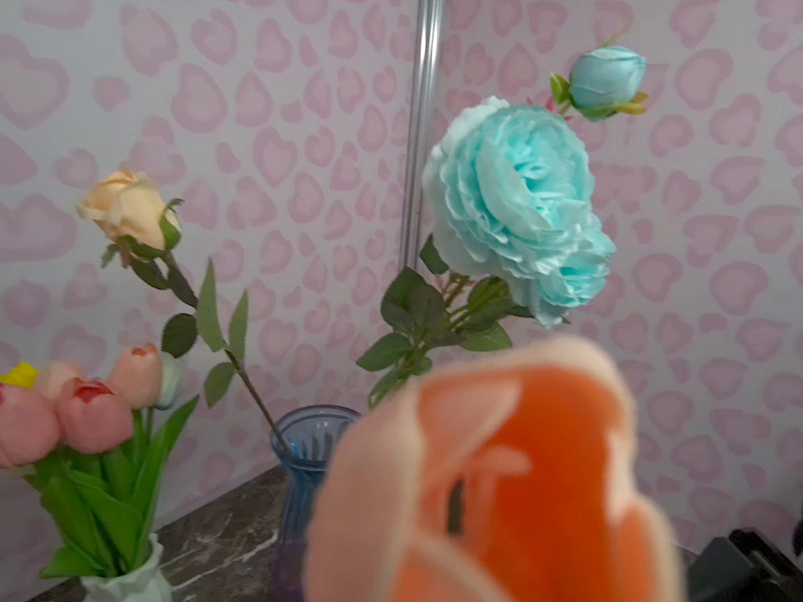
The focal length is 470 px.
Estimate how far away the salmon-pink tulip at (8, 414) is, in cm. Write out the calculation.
True size ≈ 4.3 cm
Edges: (0, 382), (21, 465)
Apparent size = sqrt((21 - 0)^2 + (465 - 382)^2) = 86 px
Distance = focal length * true size / apparent size = 470 * 4.3 / 86 = 23.5 cm
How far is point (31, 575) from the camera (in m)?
0.536
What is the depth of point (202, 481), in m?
0.701
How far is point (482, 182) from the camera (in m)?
0.200
